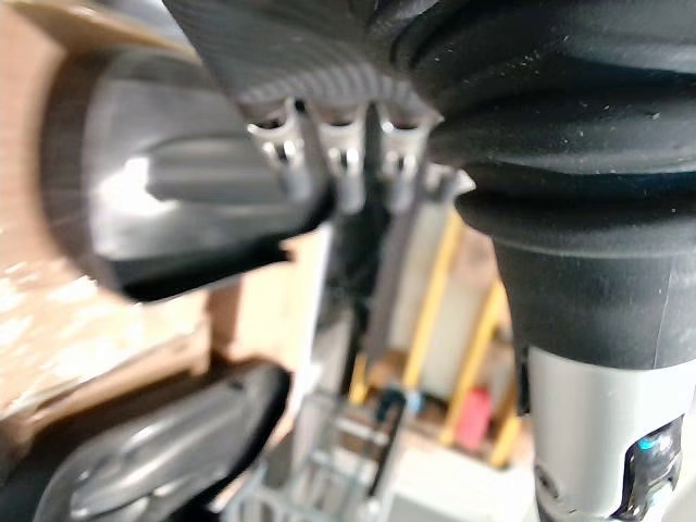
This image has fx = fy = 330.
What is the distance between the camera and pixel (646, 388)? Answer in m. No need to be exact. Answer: 0.07
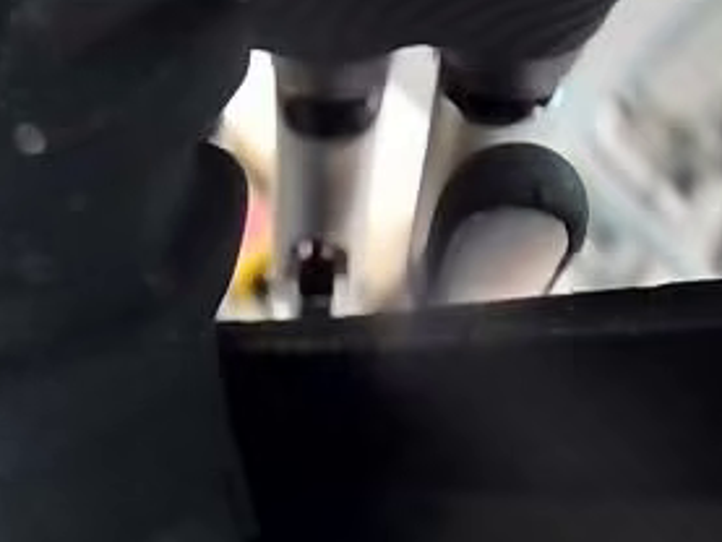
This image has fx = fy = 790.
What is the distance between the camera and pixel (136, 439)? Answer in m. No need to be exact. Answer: 0.06
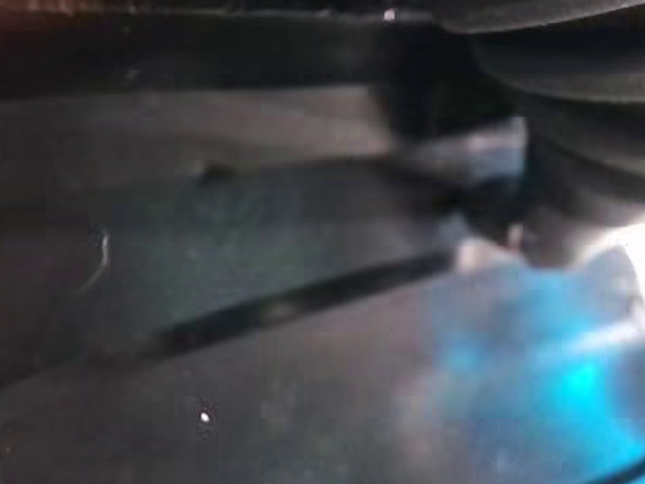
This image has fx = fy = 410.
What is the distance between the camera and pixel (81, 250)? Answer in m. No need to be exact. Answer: 0.09
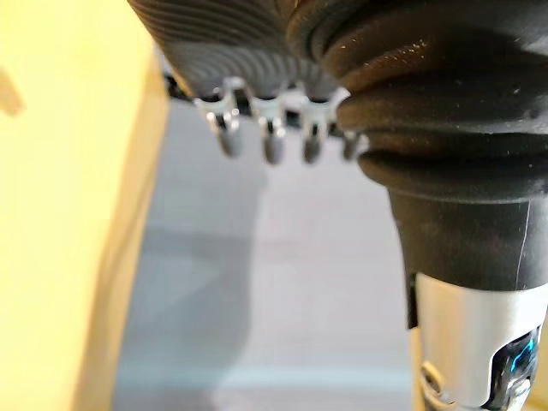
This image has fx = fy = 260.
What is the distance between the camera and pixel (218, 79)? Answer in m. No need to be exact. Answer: 0.10
